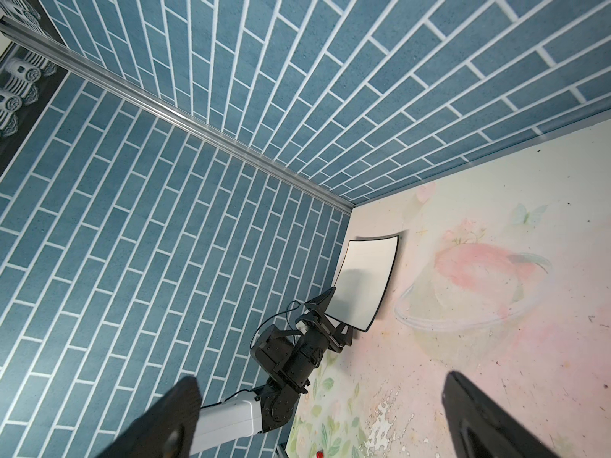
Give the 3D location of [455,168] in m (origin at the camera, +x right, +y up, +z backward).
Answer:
(0.320, 0.120, -0.542)

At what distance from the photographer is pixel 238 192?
2.624ft

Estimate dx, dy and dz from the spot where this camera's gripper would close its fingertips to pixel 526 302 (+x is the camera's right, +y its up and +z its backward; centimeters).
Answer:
(29.1, -3.8, -23.5)

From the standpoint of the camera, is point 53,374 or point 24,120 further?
point 24,120

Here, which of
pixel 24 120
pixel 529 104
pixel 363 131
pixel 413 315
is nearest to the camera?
pixel 529 104

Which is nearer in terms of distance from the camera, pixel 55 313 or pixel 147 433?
pixel 147 433

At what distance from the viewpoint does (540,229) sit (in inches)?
13.58

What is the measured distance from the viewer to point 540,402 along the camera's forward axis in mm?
277

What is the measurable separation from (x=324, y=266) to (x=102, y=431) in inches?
26.99

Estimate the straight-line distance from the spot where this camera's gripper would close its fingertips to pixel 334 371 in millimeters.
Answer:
620

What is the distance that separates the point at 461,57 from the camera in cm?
35.3

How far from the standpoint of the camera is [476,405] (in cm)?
7.1

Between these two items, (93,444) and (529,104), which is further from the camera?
(93,444)

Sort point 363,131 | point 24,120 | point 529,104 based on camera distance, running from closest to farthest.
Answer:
point 529,104 < point 363,131 < point 24,120

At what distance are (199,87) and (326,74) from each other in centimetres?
33.0

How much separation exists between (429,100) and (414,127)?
0.07 metres

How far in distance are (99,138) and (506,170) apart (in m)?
0.90

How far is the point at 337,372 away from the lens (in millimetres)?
625

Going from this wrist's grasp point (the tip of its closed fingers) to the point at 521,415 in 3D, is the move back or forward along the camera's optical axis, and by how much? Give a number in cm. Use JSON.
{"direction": "forward", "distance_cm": 19.4}

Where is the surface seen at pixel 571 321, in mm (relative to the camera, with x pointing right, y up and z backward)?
(308, -100, -279)

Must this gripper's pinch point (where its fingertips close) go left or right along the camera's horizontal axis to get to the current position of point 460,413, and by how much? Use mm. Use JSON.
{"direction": "right", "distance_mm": 45}

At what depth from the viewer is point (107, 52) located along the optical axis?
24.56 inches

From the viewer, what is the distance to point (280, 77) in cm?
50.4

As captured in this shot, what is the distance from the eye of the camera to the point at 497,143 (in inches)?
18.08

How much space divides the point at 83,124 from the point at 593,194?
3.281 ft

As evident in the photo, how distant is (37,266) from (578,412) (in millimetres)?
961

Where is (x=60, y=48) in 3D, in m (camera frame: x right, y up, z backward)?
(-0.577, 0.399, -0.659)
